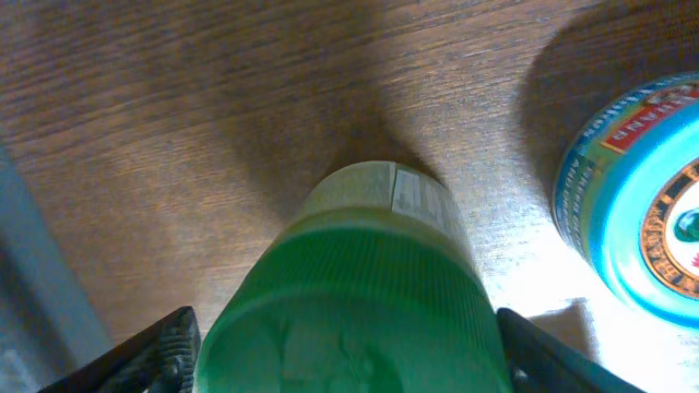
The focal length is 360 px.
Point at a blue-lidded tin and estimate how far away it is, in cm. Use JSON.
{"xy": [627, 183], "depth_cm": 9.3}
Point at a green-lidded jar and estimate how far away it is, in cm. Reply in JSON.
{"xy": [357, 314], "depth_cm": 6.2}
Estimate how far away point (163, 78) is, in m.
0.140
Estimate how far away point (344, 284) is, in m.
0.063
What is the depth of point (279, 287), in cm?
6.6
